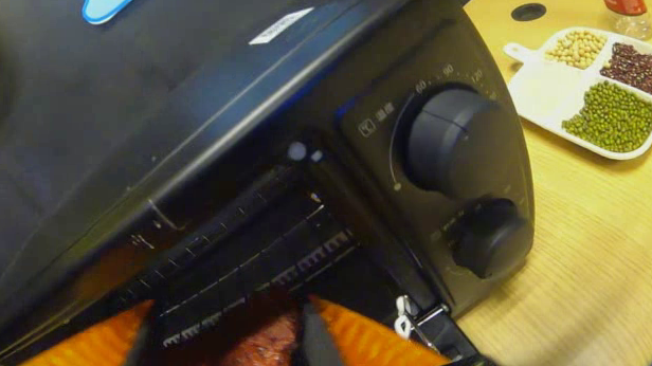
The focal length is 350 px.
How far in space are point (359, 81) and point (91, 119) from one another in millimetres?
415

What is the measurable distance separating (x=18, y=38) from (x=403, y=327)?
1.782ft

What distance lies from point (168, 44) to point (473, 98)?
0.400 metres

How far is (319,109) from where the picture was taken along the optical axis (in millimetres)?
85

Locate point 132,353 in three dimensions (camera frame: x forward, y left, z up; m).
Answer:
(0.086, 0.058, -0.067)

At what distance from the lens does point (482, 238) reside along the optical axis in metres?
0.129

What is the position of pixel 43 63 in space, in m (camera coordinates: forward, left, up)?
(0.303, 0.357, 0.180)

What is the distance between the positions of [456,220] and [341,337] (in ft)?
0.217

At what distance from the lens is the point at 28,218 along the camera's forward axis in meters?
0.375

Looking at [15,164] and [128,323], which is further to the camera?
[15,164]

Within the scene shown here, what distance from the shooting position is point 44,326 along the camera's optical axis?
0.279 ft

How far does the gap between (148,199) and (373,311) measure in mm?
137

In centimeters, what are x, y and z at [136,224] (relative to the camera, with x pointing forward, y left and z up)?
(7.9, 4.9, -1.4)

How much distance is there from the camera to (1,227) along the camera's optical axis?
36.7 centimetres

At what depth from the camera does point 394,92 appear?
0.301ft

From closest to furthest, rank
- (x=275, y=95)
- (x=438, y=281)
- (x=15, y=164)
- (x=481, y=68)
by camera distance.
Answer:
(x=275, y=95) → (x=481, y=68) → (x=438, y=281) → (x=15, y=164)

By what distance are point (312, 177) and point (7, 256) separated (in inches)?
25.30

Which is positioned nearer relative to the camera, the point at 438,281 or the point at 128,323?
the point at 128,323

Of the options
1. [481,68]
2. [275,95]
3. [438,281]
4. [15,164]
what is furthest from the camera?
[15,164]

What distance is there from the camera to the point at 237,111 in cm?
8.5

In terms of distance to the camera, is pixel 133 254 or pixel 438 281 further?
pixel 438 281

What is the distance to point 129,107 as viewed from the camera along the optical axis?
370 mm

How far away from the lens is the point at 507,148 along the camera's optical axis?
11.0cm
